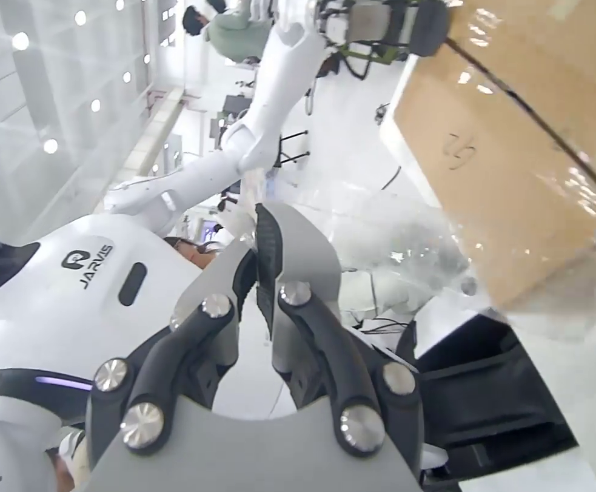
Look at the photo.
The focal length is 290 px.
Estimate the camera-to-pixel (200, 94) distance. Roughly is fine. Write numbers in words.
Five thousand six hundred fifty-six millimetres.
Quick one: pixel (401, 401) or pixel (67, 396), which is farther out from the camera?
Pixel (67, 396).
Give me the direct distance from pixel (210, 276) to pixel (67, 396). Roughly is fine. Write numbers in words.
Three hundred forty-eight millimetres.
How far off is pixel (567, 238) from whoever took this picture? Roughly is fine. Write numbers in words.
One hundred ninety-eight millimetres.
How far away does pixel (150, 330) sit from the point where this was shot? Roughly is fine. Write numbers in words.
Three hundred sixty-five millimetres.
